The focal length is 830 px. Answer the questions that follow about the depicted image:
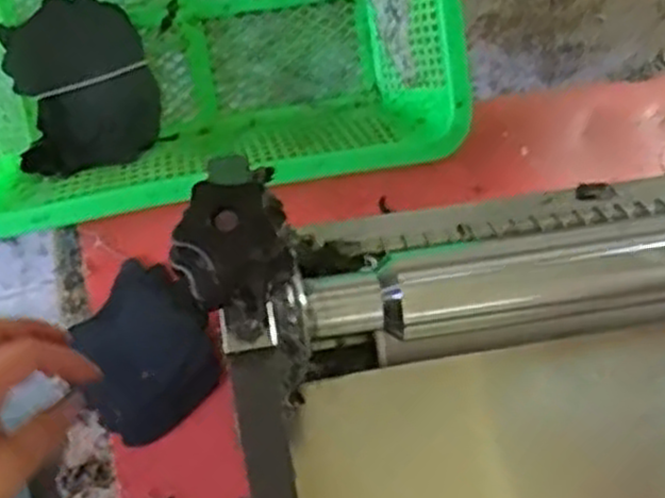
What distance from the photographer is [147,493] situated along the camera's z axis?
571 millimetres

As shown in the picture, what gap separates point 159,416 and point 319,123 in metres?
0.293

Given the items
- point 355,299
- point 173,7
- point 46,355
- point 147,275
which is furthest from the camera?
point 173,7

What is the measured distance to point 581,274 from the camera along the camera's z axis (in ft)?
1.310

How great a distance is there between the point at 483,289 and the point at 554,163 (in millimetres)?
304

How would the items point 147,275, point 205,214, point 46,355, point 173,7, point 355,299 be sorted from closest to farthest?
point 205,214 < point 355,299 < point 46,355 < point 147,275 < point 173,7

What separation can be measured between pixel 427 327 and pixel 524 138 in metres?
0.321

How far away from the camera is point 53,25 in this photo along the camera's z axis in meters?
0.641

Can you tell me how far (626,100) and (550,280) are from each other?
0.346m

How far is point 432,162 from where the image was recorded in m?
0.645

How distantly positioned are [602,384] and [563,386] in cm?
2.0

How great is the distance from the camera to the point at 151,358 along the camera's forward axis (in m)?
0.594

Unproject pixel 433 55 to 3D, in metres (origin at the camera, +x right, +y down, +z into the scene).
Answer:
(0.079, -0.151, 0.645)

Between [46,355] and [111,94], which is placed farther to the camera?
[111,94]

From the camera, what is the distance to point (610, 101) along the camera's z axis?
0.684 m

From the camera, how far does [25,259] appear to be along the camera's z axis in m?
1.242

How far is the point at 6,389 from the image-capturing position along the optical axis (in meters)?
0.417

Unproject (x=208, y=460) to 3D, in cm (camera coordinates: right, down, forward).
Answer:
(-8.7, 14.7, 57.4)

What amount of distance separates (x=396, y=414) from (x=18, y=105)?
1.455ft

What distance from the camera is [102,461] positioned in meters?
0.578

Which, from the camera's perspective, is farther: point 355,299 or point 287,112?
point 287,112

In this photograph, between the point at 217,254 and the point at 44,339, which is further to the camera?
the point at 44,339

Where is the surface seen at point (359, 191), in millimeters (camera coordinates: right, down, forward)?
(21, -45, 638)
